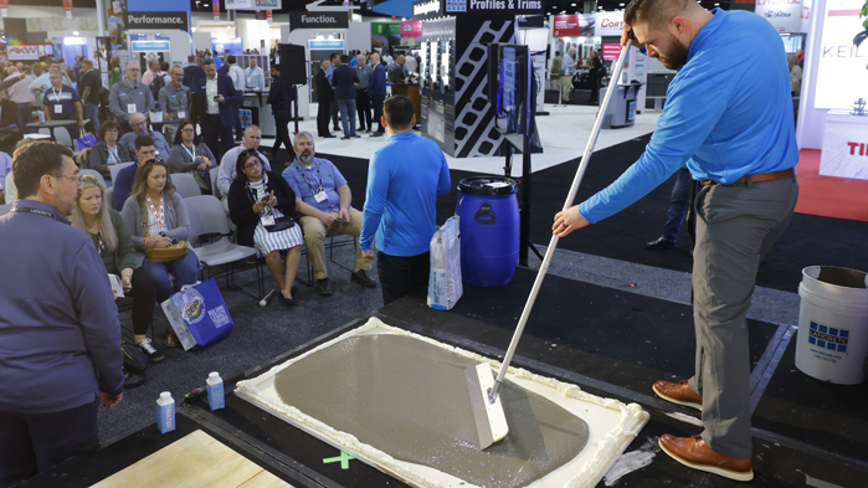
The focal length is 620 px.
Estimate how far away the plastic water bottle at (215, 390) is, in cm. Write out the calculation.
Endpoints: (213, 371), (216, 410)
Actual span ≈ 15.5 cm
Span in pixels = √((216 - 213)² + (410 - 371)²) = 39 px
Distance = focal length × actual span / span in pixels = 620 × 15.5 / 39 = 246.4 cm
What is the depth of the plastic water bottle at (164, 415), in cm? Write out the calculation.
Endpoints: (165, 390), (166, 432)
Actual span ≈ 15.8 cm
Span in pixels = √((166 - 165)² + (432 - 390)²) = 42 px
Distance = focal length × actual span / span in pixels = 620 × 15.8 / 42 = 233.2 cm
